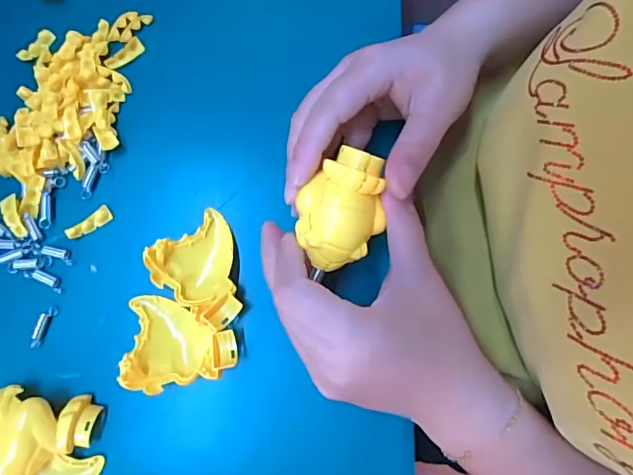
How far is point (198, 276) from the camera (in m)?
0.273
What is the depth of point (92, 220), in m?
0.305
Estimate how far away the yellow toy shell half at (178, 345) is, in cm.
28.0
